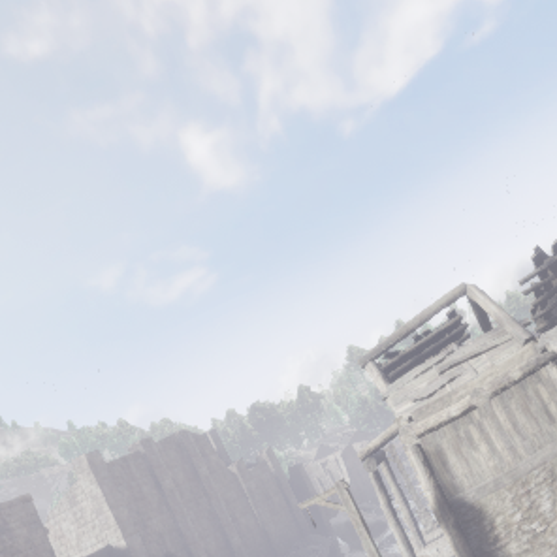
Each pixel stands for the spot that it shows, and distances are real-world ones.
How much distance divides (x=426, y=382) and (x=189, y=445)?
31312 mm

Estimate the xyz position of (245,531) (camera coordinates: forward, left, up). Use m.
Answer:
(46.50, 2.63, -20.60)

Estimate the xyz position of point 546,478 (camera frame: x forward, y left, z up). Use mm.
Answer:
(16446, -7975, -5946)

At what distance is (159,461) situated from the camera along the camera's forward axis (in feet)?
141

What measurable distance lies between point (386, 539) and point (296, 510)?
12614 mm

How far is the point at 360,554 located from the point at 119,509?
17577 millimetres

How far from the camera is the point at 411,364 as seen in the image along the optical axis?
24.2 meters

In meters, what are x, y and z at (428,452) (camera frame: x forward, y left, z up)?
(17.62, -4.65, -5.41)

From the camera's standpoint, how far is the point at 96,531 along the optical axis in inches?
1507

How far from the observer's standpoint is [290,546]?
49.7m

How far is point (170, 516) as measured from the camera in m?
41.3

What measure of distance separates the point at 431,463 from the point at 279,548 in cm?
3528

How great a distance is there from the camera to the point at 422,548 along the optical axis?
83.3 feet

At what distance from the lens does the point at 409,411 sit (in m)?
18.4

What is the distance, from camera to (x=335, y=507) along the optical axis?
16235 millimetres

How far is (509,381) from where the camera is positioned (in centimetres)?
1730
